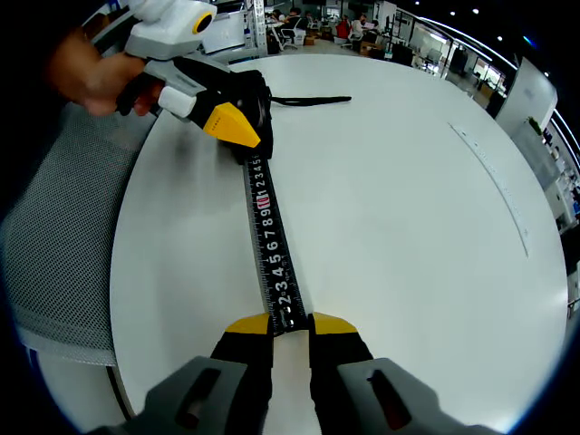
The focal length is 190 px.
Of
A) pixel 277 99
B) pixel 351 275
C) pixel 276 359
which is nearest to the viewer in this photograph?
pixel 276 359

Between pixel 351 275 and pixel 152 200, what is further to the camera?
pixel 152 200

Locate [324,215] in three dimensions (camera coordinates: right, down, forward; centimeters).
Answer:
(2.6, -0.7, 15.9)

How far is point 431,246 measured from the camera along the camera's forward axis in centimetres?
14.3

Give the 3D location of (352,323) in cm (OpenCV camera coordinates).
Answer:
(4.3, 7.2, 11.9)

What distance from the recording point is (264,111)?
149 mm

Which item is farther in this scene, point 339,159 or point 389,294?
point 339,159

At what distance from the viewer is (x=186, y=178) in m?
0.186

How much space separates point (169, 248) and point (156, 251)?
0.017 m

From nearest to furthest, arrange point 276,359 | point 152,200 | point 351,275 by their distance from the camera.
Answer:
1. point 276,359
2. point 351,275
3. point 152,200

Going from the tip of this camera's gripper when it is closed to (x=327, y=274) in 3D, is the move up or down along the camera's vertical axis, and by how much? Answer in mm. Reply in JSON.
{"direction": "up", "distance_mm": 25}

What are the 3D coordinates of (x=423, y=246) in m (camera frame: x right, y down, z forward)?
(0.117, 0.020, 0.144)

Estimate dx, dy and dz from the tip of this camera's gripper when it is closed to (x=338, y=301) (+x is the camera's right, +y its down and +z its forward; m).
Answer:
(0.028, -0.006, 0.002)

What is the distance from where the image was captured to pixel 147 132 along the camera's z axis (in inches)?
10.35

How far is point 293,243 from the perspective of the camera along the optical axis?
14.9cm

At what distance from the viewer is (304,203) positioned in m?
0.165

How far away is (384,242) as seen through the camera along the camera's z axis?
0.147 metres

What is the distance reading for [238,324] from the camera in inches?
3.46

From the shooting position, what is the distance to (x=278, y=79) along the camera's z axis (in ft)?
1.002

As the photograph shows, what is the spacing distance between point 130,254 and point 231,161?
0.499 feet

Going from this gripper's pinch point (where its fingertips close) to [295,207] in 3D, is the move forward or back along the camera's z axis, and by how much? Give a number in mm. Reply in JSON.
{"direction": "forward", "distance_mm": 38}

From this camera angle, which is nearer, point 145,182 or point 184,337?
point 184,337

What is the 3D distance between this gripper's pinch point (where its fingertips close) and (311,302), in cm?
1.1

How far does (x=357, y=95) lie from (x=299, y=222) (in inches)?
10.69

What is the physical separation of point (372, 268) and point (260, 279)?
0.283 feet

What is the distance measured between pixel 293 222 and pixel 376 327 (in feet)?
0.350

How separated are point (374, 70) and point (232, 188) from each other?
51.9 centimetres
